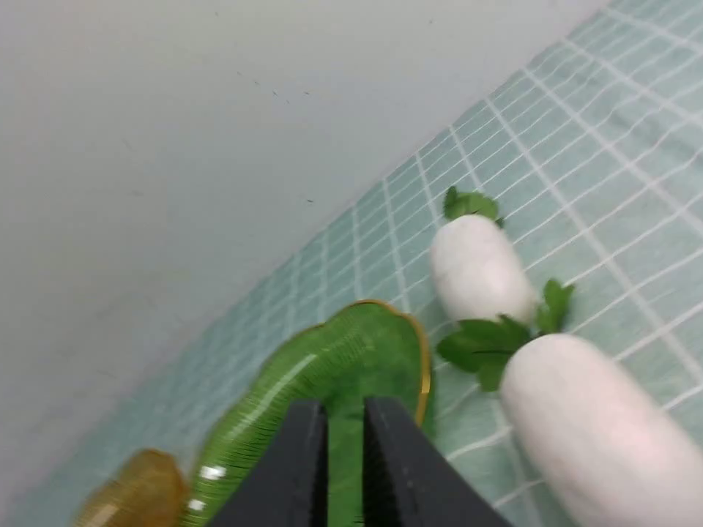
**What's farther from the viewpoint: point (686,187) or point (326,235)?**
Point (326,235)

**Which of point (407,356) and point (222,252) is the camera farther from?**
Point (222,252)

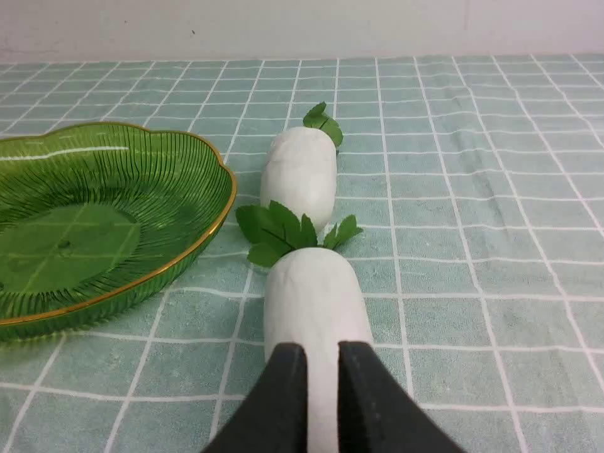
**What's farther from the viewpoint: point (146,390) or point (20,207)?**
Point (20,207)

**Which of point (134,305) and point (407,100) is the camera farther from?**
Point (407,100)

